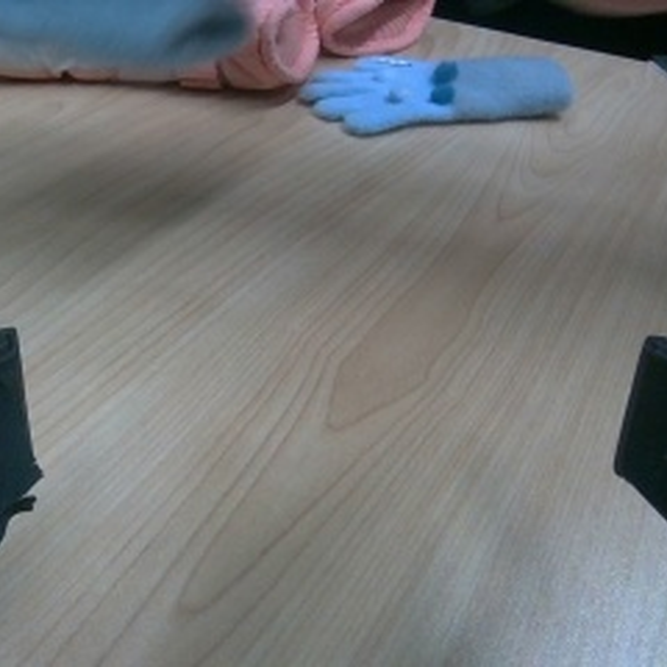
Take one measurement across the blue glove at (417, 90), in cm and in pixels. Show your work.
Real span ≈ 13.0 cm
Opposite edges: (313, 102), (564, 75)
Apparent span = √((564 − 313)² + (102 − 75)²) = 252 px
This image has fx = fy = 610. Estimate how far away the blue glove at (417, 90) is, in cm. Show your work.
Distance from the camera = focal length × real span ÷ apparent span = 610 × 13.0 ÷ 252 = 31.5 cm
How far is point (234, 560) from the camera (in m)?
0.130
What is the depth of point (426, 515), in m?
0.139
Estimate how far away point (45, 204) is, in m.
0.236
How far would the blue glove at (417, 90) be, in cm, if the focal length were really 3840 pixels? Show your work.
Distance from the camera = focal length × real span ÷ apparent span = 3840 × 13.0 ÷ 252 = 198.1 cm
